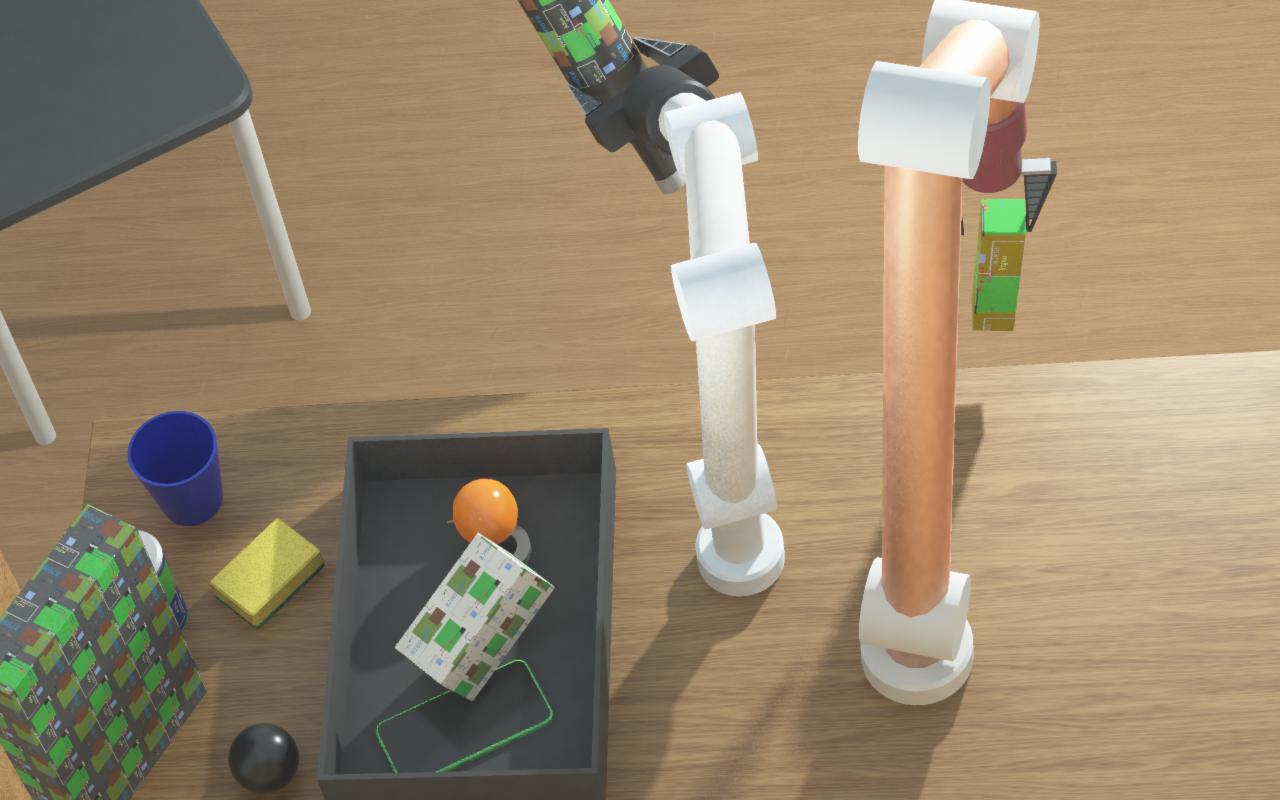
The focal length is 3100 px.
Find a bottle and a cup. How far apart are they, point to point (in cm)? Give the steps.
Bottle: pixel (598, 62), depth ≈ 303.1 cm
Cup: pixel (179, 466), depth ≈ 313.8 cm
Offset in the image plane ≈ 58.3 cm
Depth offset = 313.8 - 303.1 = 10.7 cm
Distance = sqrt(offset in the image plane^2 + depth offset^2) = sqrt(58.3^2 + 10.7^2) = 59.3 cm
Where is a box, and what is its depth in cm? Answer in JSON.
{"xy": [998, 264], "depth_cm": 297.3}
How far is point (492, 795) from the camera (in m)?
2.875
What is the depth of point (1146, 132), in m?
4.241
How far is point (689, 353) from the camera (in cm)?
410.6
